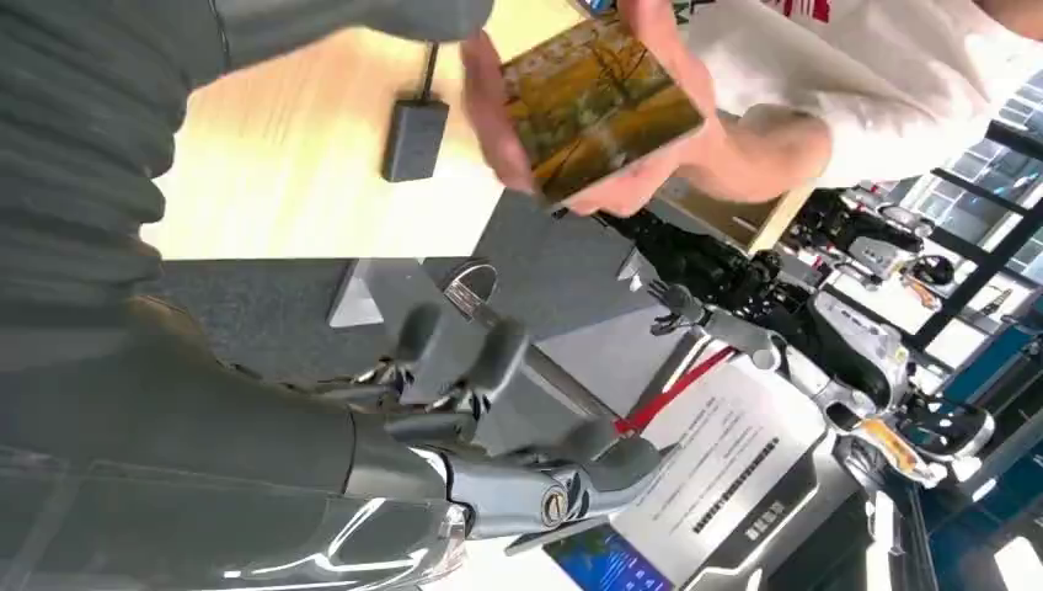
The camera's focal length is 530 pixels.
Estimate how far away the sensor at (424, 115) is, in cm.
47.2
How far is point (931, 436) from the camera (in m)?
1.677
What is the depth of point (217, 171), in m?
0.360
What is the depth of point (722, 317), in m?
1.869
